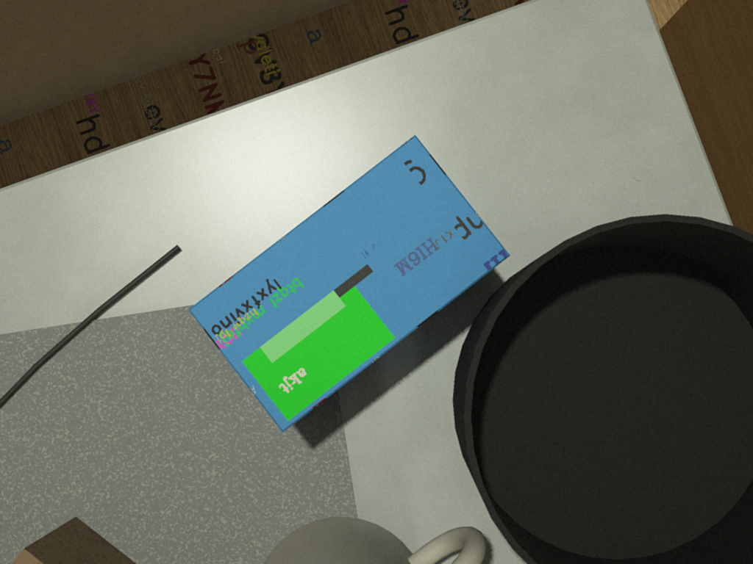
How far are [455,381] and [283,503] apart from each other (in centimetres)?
10.7

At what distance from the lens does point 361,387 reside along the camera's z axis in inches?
20.14

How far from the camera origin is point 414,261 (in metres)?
0.44

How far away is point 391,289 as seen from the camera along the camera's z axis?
1.441 feet

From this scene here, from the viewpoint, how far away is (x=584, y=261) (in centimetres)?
51.1

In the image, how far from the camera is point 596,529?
0.50 m

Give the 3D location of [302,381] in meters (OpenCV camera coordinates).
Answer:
(-0.032, 0.044, 0.437)

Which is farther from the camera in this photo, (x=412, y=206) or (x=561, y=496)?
(x=561, y=496)

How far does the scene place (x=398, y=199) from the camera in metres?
0.44

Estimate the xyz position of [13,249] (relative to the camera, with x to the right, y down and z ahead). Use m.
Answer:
(-0.187, -0.017, 0.515)

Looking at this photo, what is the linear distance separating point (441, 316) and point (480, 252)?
8.0 centimetres

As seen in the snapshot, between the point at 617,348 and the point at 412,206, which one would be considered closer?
the point at 412,206

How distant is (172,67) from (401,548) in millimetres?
855

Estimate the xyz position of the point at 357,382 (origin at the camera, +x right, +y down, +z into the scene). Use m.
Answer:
(-0.010, 0.052, 0.512)

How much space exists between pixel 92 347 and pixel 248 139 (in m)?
0.13

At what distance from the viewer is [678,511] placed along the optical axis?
1.655ft

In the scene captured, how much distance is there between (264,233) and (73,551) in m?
0.18

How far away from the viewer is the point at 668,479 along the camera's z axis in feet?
1.66

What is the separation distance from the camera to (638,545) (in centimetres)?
50.3

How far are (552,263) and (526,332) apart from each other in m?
0.04

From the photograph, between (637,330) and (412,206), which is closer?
(412,206)
